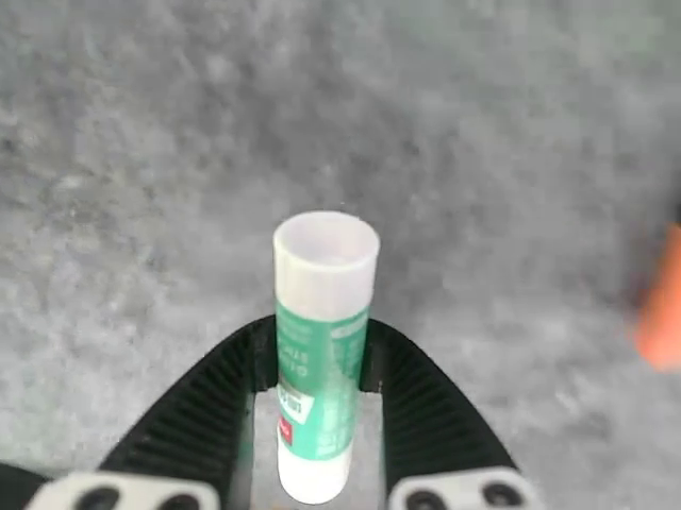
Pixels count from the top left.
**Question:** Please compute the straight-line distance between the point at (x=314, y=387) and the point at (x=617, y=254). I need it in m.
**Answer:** Roughly 0.076 meters.

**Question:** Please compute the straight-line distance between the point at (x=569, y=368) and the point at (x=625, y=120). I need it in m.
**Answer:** Roughly 0.078 meters.

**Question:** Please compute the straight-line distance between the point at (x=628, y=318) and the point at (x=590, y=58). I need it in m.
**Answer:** Roughly 0.072 meters.

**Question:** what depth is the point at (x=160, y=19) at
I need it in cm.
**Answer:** I'd estimate 8.3 centimeters.

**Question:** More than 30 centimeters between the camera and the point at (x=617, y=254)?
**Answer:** No

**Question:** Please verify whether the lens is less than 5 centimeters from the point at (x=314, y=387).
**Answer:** No

